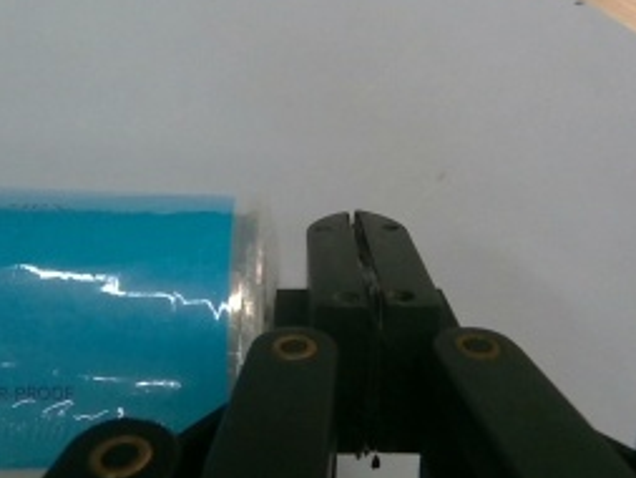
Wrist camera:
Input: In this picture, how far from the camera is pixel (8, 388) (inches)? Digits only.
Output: 4.1
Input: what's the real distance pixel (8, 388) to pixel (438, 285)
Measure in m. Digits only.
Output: 0.105
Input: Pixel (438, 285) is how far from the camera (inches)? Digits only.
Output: 5.9
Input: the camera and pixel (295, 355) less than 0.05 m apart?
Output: no
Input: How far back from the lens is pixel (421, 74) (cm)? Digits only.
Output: 17.3
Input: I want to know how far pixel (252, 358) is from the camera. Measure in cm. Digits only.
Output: 7.1
